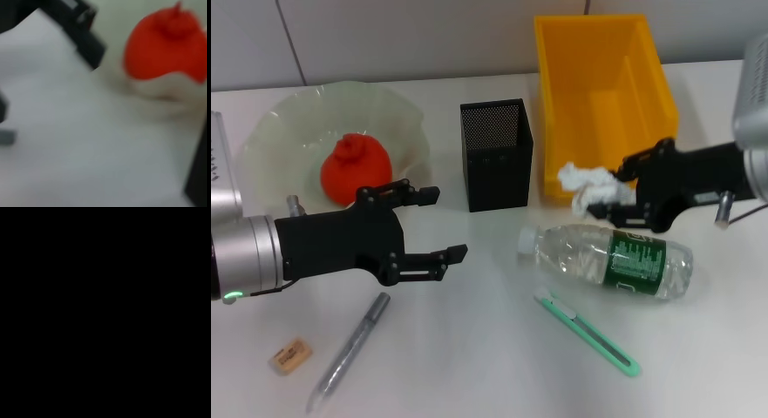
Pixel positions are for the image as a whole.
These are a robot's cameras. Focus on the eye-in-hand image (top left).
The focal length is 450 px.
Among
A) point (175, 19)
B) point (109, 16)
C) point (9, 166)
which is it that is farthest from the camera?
point (109, 16)

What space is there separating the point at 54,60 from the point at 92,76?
0.045 m

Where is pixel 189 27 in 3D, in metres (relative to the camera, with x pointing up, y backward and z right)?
(0.071, -0.413, 0.080)

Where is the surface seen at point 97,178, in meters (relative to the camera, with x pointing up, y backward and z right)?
(-0.060, -0.364, -0.005)

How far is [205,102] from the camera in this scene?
1.419 ft

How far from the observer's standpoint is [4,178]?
1.179 ft

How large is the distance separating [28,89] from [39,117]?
0.040m

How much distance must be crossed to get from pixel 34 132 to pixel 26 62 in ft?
0.324

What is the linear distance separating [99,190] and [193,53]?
155 millimetres

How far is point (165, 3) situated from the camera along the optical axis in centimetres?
52.3

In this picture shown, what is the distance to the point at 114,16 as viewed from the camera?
0.492 meters

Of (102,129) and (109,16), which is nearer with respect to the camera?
(102,129)

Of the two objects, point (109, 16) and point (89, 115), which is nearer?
point (89, 115)

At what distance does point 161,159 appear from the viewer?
0.382 meters

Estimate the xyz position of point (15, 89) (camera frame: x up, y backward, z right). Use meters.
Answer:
(0.014, -0.437, -0.083)

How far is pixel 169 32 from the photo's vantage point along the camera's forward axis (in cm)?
41.8

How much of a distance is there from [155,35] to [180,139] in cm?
10.2

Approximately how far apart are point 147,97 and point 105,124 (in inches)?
2.24

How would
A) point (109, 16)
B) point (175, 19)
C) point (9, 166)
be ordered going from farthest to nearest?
point (109, 16) → point (175, 19) → point (9, 166)

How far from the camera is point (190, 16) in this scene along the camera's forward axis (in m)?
0.415

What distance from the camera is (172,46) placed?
41.8 centimetres

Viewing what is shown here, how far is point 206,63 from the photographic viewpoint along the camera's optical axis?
42.2 cm

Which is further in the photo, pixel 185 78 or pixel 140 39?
pixel 140 39
